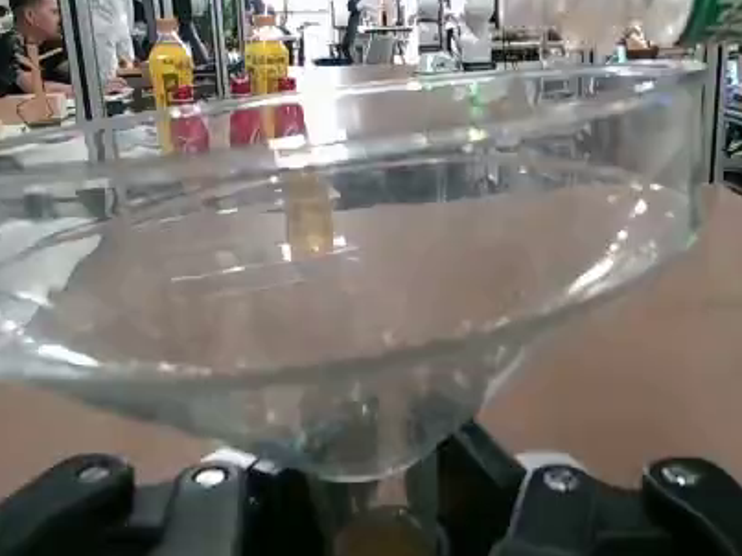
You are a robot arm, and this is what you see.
Prompt: How distant is the funnel from the gripper fingertips?
Response: Approximately 76 mm

